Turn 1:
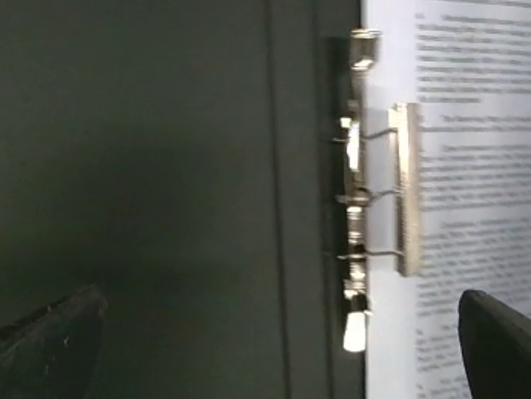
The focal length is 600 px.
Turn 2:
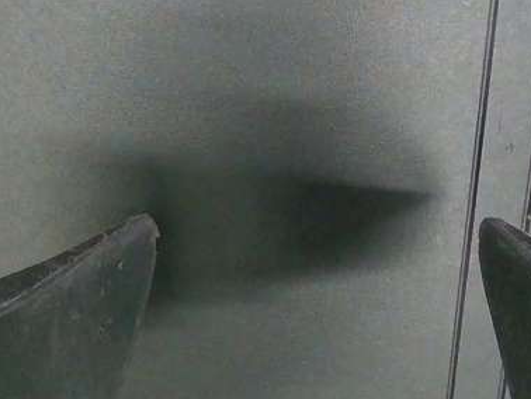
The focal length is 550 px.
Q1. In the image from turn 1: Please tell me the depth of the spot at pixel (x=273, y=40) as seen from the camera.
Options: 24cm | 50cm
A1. 24cm

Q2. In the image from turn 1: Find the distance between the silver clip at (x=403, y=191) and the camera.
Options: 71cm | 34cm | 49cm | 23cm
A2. 23cm

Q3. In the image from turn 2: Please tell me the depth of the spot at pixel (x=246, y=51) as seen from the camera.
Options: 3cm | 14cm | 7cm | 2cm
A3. 14cm

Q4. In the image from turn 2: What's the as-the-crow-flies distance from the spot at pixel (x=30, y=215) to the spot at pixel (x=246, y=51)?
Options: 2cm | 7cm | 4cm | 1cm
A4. 7cm

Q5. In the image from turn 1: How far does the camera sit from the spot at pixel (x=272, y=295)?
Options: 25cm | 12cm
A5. 25cm

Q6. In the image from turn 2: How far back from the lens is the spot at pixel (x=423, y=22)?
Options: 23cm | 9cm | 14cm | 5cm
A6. 14cm

